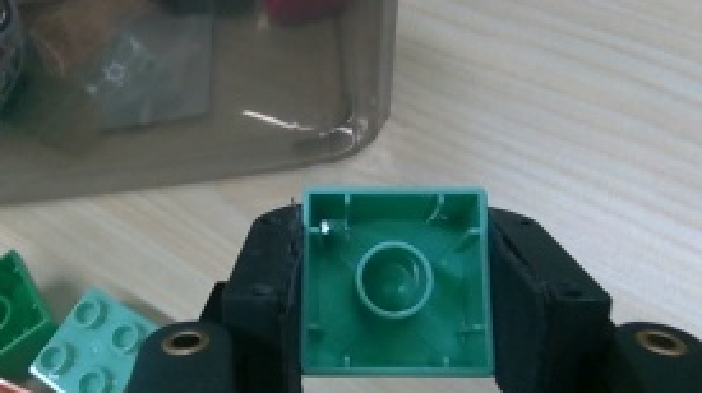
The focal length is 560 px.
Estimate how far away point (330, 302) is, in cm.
9.3
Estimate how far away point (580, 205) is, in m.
0.20
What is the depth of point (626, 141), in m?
0.20
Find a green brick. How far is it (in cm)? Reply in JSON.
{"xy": [394, 322], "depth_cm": 9.1}
